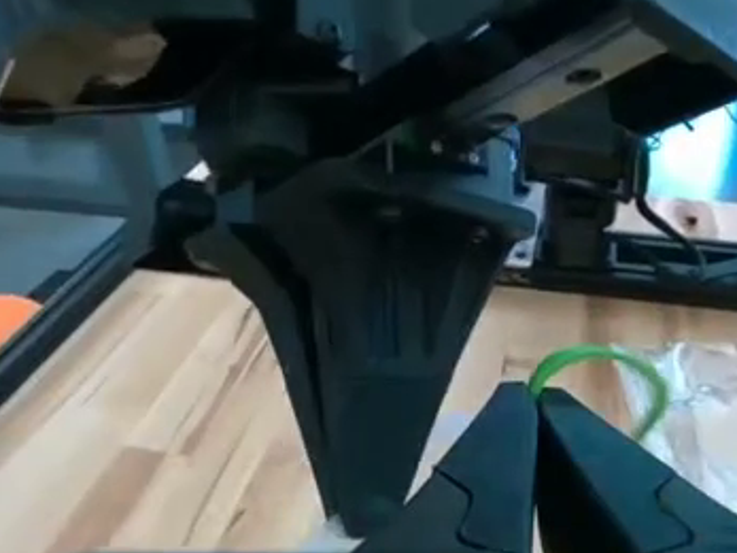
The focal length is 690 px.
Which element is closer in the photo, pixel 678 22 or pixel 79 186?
pixel 678 22

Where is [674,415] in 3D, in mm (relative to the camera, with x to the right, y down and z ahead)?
(200, 91, 423)

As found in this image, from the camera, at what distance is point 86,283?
578mm

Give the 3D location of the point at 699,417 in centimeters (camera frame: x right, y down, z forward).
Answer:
(21.6, 9.2, 41.9)

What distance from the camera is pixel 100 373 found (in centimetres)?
50.7

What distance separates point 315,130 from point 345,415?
2.47 inches

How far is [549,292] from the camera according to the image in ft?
1.790

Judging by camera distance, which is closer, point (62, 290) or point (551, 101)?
point (551, 101)

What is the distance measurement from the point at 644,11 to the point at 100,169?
1.919 meters

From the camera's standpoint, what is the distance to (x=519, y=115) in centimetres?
13.6

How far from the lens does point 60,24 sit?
4.96 inches

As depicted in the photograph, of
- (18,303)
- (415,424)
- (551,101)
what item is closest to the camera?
(551,101)

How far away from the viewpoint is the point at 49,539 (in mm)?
394

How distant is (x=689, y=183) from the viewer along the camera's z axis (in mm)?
2266

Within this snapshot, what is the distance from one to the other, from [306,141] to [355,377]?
0.175 feet

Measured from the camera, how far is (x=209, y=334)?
53.5 centimetres

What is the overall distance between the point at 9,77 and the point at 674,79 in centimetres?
12.1

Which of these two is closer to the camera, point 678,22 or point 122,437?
point 678,22

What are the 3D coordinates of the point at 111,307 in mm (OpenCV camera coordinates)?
(-197, 25, 572)

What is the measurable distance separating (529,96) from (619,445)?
2.89 inches

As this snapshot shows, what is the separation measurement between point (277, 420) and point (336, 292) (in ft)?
1.058

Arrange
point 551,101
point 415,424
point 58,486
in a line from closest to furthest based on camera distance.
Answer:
point 551,101, point 415,424, point 58,486

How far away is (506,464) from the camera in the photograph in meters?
0.074
